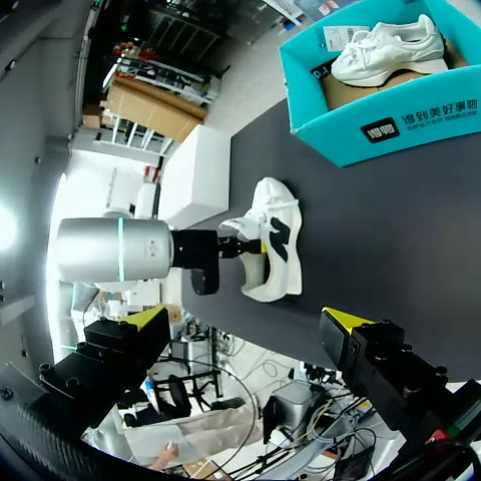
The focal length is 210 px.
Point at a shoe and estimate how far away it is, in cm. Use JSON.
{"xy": [272, 220], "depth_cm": 43.4}
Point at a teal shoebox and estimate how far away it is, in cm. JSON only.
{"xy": [355, 124], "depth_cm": 25.1}
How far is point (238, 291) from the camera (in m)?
0.613
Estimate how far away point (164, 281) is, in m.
3.649
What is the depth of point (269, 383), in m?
1.416
